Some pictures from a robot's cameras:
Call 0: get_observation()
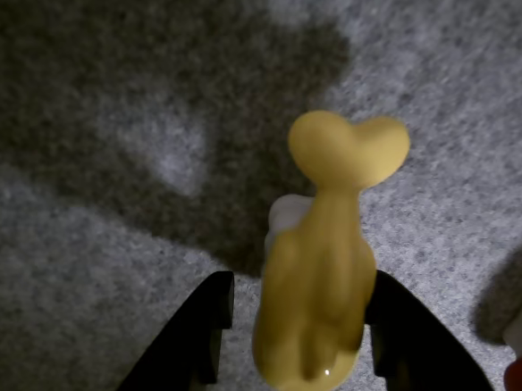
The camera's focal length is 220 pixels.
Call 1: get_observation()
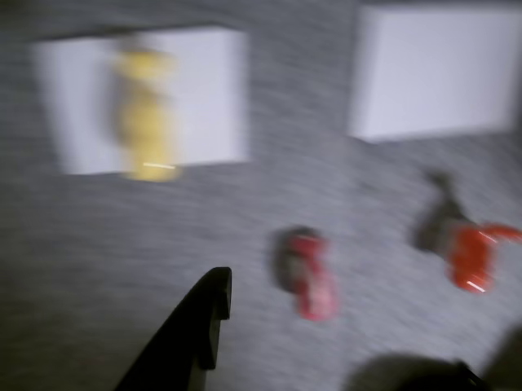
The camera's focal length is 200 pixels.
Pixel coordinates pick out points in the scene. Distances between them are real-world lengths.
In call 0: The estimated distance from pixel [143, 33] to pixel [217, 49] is 3.1 centimetres.
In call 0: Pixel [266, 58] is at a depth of 9.3 centimetres.
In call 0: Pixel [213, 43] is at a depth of 9.0 centimetres.
